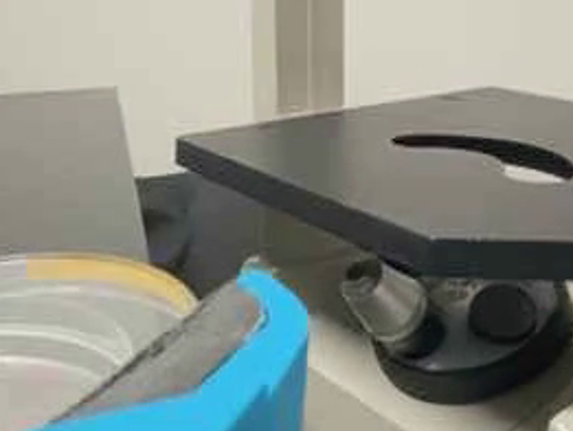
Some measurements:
Q: Need depth of point (532, 374) from the camera. Report lengths in cm. Answer in JSON.
A: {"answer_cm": 35.4}
Q: Is it point (455, 414) or point (486, 117) that's farther from the camera? Answer in JSON.
A: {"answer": "point (486, 117)"}
Q: For this image, determine the depth of point (264, 1). Report lengths in cm. Answer in JSON.
A: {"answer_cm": 45.5}
Q: is point (558, 289) further away than 20cm from cam
Answer in JSON.
A: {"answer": true}
Q: Please report the distance between the lens and point (391, 144). Report lengths in cm. Answer in JSON.
A: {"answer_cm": 38.1}
Q: Depth reading at point (495, 150) in cm? Answer in JSON.
A: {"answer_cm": 39.1}
